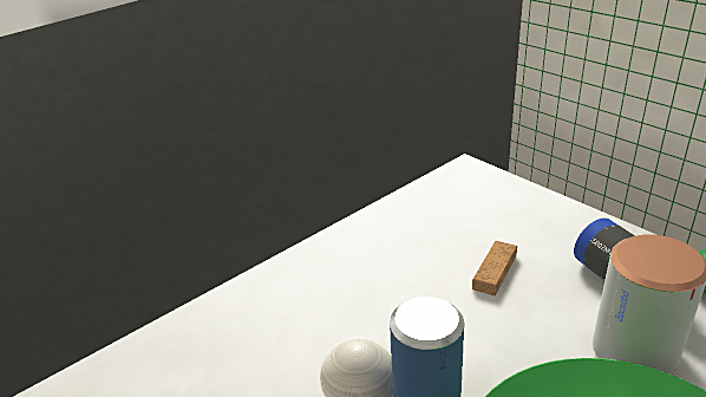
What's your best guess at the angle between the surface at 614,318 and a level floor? 90°.
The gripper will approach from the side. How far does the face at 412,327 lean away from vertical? 90°.
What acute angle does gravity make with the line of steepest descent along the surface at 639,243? 90°.
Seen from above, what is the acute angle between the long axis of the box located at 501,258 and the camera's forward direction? 31°.
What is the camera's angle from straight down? 58°.
